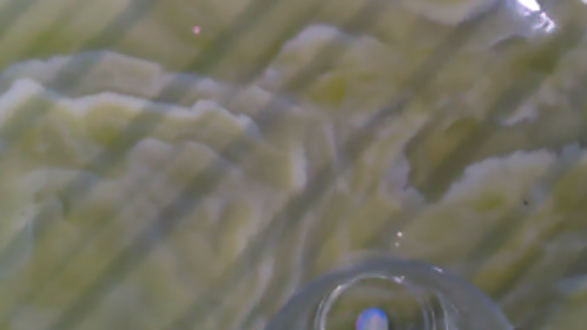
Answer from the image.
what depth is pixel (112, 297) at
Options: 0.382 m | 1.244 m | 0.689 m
0.382 m
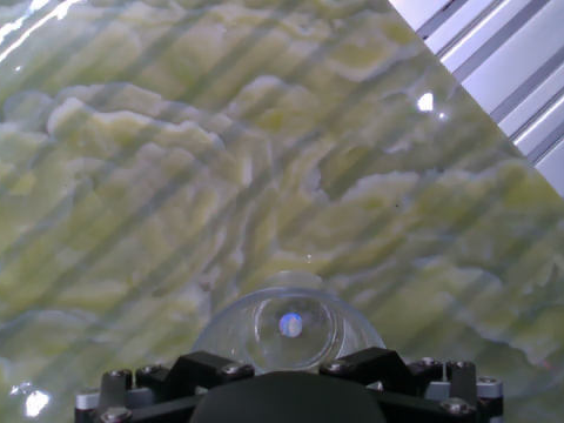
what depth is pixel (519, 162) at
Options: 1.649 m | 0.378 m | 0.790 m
0.378 m
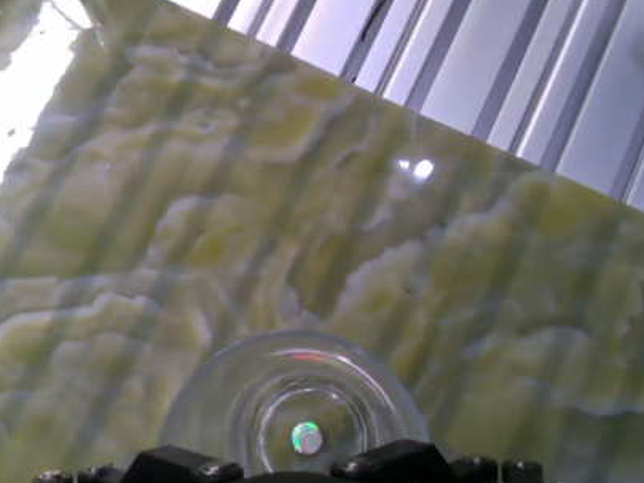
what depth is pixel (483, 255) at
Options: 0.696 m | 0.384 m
0.384 m
